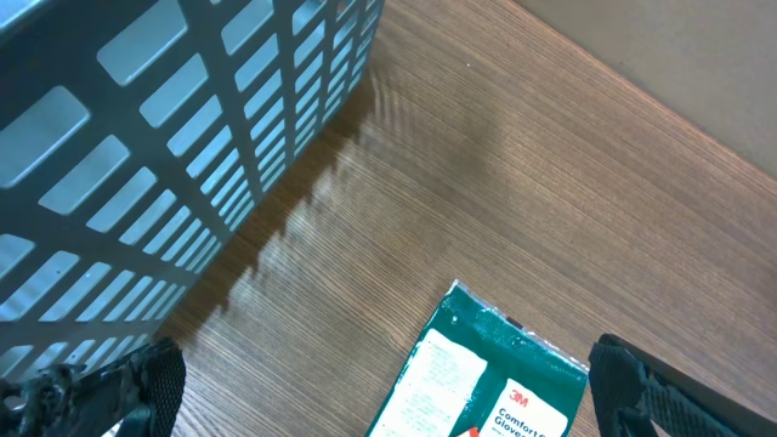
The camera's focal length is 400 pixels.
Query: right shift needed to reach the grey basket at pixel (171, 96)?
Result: no
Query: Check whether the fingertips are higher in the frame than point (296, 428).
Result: Yes.
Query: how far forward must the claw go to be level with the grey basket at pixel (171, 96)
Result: Looks like 0.061 m.
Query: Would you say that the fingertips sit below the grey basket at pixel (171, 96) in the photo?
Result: Yes.
